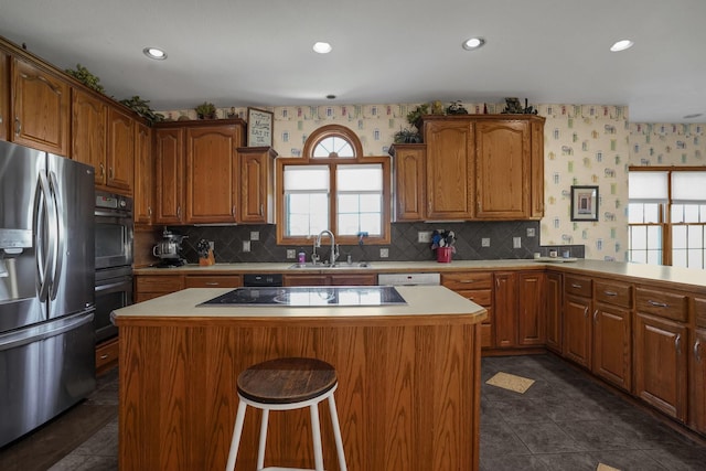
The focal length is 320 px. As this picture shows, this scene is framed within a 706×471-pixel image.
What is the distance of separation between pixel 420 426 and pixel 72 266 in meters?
2.41

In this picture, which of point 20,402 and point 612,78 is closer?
point 20,402

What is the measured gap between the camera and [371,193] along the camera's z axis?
12.3 feet

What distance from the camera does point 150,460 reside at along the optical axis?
4.48 feet

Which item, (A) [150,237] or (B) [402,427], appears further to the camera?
(A) [150,237]

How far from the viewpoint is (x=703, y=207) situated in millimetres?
4262

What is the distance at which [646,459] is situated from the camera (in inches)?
66.2

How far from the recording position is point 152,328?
53.6 inches

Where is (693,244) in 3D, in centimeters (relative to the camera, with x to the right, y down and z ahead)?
(455, 12, 424)

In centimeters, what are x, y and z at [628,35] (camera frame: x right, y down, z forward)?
(210, -152, 242)

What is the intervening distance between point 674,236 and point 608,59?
2991 millimetres

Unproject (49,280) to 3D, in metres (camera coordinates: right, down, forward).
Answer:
(-1.90, 0.28, 1.98)

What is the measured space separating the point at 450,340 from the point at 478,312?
168 millimetres

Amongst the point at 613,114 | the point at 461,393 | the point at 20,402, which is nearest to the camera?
the point at 461,393

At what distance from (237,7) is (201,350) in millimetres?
2112

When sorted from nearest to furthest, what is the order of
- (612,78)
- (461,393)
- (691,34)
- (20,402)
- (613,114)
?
(461,393) < (20,402) < (691,34) < (612,78) < (613,114)

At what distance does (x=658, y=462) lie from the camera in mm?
1655

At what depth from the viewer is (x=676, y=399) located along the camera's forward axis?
6.18 feet

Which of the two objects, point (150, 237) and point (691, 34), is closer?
point (691, 34)

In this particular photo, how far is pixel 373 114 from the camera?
12.0 ft

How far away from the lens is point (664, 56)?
8.89 feet

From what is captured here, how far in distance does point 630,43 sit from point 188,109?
4.31 m

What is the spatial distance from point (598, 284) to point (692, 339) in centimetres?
72
